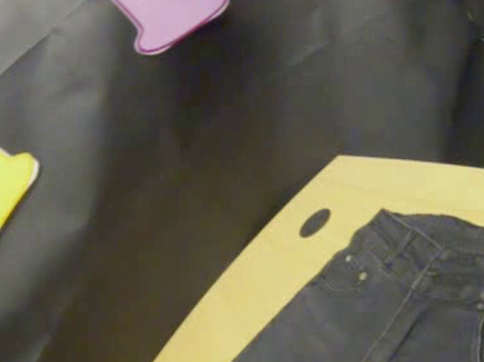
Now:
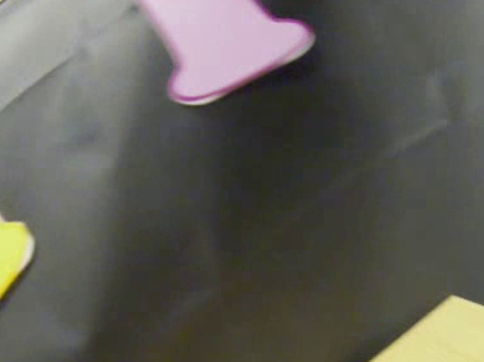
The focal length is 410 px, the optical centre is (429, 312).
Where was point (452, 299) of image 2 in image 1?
[340, 157]
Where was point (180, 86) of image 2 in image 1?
[141, 43]
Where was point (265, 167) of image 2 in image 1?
[203, 87]
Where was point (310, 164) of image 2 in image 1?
[233, 81]
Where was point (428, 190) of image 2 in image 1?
[313, 89]
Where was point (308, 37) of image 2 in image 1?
[226, 0]
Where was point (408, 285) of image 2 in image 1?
[304, 153]
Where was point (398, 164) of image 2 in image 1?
[292, 74]
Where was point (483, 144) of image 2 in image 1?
[351, 54]
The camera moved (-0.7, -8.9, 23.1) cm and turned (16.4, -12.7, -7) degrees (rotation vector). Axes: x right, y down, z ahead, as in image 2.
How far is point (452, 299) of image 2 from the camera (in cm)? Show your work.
Same point in image 1: (340, 157)
Lens distortion: too large to triangulate
Depth ≈ 52.6 cm
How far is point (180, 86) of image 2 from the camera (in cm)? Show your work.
Same point in image 1: (141, 43)
Lens distortion: too large to triangulate
Depth ≈ 29.7 cm
